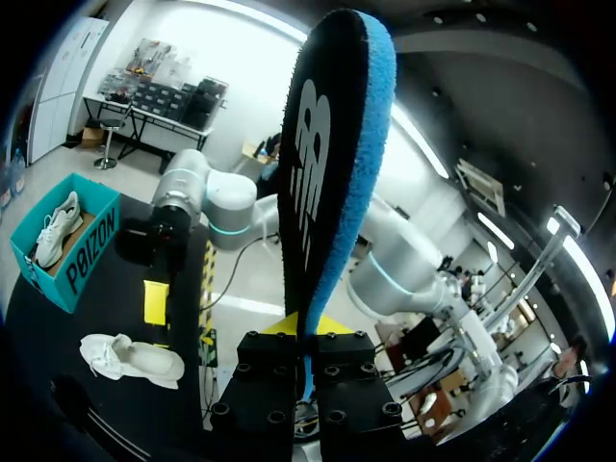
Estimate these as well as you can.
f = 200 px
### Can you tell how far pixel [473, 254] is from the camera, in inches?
215.2 in

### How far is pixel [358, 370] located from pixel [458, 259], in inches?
313.7 in

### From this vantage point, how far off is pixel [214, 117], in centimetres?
219.0 cm

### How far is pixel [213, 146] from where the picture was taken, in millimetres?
2513 mm

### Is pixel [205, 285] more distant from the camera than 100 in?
no

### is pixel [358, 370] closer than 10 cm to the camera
yes

